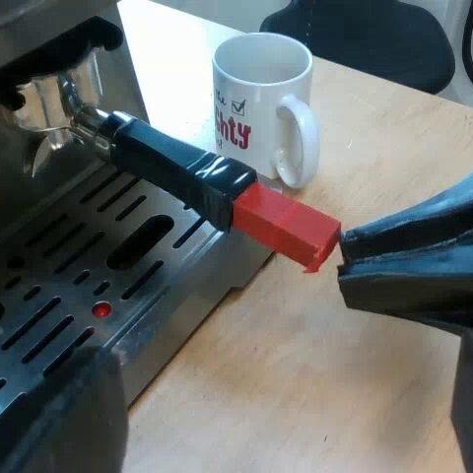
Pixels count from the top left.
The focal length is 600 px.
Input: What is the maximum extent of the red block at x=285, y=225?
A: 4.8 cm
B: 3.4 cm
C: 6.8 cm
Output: A
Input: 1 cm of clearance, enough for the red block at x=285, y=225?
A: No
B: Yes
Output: A
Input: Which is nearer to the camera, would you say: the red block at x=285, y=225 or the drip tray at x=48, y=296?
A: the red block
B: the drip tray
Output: A
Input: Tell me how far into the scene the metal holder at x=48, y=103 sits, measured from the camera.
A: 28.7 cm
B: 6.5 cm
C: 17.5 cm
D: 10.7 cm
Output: A
